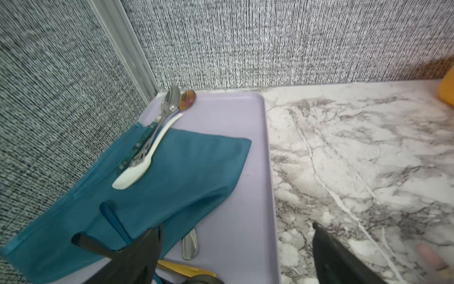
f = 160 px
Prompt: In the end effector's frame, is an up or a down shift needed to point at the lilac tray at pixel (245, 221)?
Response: Down

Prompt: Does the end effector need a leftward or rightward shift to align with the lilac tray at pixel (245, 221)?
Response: Right

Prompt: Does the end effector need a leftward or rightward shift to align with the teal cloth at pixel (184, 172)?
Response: Left

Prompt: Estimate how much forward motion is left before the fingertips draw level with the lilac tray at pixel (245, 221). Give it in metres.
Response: 0.078 m

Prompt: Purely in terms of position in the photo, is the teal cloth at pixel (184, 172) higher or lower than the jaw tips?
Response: Higher

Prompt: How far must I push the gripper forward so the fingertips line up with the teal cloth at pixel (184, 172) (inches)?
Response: 5.6 in

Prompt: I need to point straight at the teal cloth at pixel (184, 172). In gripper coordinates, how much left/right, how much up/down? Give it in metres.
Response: Left by 0.075 m, down by 0.062 m

